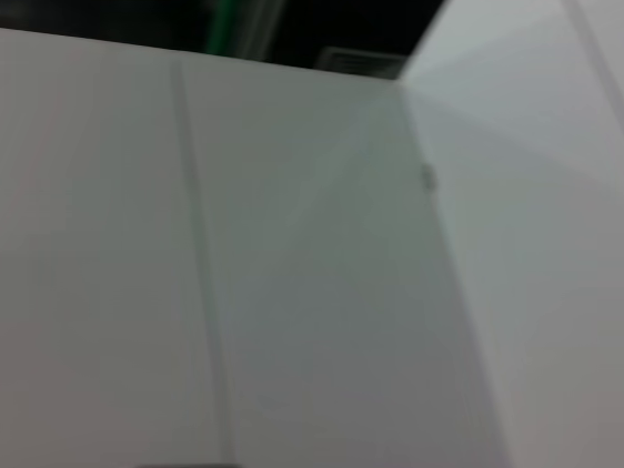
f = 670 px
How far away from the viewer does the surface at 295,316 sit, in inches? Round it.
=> Around 36 inches
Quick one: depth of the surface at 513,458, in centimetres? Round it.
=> Around 92 centimetres
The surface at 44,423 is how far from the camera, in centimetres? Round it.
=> Around 76 centimetres
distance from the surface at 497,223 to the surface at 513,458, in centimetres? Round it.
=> Around 32 centimetres
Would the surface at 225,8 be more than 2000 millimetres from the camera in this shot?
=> Yes
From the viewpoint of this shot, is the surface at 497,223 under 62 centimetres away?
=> No
